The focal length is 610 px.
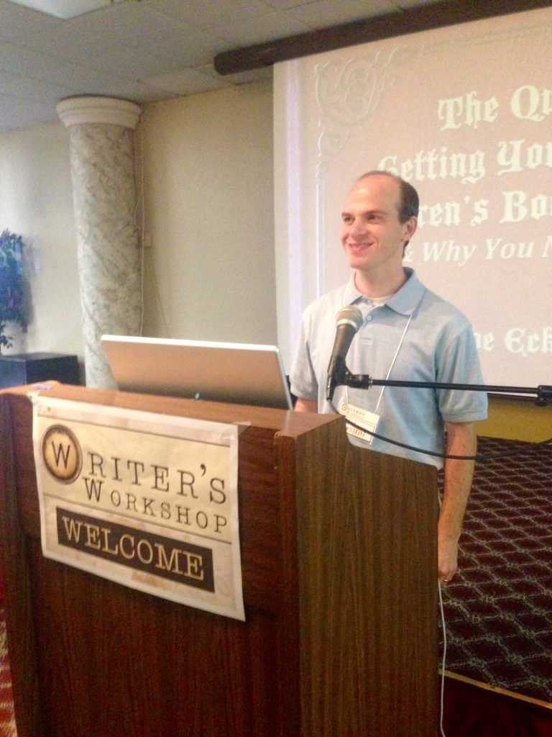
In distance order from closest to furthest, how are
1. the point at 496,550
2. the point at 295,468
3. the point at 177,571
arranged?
the point at 295,468, the point at 177,571, the point at 496,550

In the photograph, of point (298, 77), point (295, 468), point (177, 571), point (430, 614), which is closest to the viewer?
point (295, 468)

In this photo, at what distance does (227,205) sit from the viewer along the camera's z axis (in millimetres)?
4473

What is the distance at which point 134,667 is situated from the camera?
0.91 metres

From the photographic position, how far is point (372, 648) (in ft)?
2.89

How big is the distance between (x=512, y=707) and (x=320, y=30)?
336 centimetres

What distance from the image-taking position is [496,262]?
318cm

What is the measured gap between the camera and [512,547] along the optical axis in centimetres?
242

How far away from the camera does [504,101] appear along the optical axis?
3.02 metres

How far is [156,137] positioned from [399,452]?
4.10 meters

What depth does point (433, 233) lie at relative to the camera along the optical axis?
3.31 m

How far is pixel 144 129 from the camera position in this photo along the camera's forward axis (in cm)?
480

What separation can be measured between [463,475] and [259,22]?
2.96 metres

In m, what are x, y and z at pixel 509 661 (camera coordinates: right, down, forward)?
(0.66, 0.82, 1.71)

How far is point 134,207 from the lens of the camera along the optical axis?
15.7 ft

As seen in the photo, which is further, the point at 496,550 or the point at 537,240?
the point at 537,240

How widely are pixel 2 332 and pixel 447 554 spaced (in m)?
5.41

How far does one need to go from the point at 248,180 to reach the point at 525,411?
243 centimetres

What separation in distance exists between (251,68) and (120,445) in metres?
3.51

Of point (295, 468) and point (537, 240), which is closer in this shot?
point (295, 468)

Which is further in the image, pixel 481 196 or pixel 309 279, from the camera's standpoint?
pixel 309 279

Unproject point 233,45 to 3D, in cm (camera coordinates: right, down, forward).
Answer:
(-26, -194, 365)

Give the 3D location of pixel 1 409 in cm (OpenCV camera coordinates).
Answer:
(-44, 7, 99)
